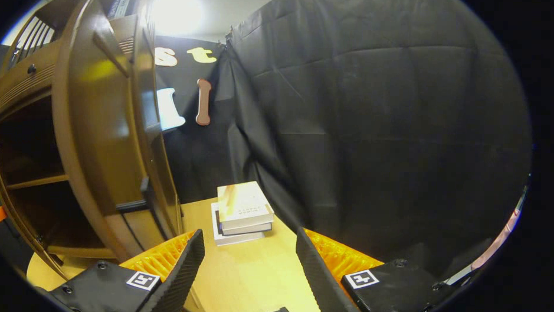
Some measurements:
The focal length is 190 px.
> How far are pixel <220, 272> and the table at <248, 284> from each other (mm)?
Approx. 92 millimeters.
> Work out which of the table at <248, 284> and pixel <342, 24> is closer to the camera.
The table at <248, 284>.
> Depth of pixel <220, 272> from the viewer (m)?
Approx. 0.404 meters.
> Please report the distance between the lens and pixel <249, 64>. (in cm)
Approx. 100.1 centimeters.
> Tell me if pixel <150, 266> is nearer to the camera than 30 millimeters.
No.
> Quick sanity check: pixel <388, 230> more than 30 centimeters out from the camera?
Yes.
